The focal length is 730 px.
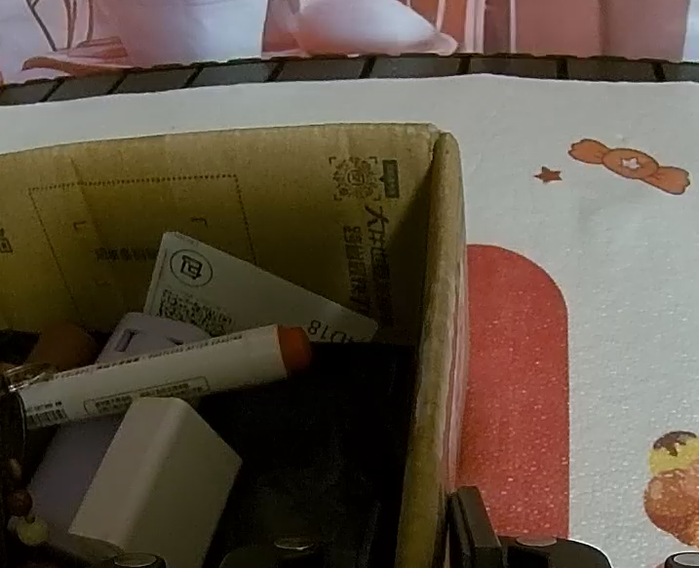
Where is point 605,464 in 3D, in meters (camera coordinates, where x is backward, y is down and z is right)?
(-0.230, 0.061, 0.086)

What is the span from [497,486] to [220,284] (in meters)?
0.11

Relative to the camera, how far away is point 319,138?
18.2 cm

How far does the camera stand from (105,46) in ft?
1.55

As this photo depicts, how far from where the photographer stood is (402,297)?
20.7 centimetres

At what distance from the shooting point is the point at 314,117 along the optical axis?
0.39 m

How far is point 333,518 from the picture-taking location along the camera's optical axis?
0.17 m

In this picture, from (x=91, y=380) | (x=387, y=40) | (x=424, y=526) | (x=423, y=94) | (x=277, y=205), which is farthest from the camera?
(x=387, y=40)

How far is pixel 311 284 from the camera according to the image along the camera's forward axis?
0.21m

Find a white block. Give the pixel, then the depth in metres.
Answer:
(158, 482), 0.154 metres

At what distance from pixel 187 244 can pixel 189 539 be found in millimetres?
86

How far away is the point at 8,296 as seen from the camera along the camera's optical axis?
0.732ft

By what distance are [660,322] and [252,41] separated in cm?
31.9

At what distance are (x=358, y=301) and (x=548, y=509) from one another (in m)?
0.09

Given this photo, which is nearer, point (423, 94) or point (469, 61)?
point (423, 94)

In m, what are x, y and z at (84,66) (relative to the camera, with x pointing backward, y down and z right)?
(-0.485, -0.157, -0.192)

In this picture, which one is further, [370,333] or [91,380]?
[370,333]

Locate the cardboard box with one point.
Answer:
(436, 283)

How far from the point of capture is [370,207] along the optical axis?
0.19m
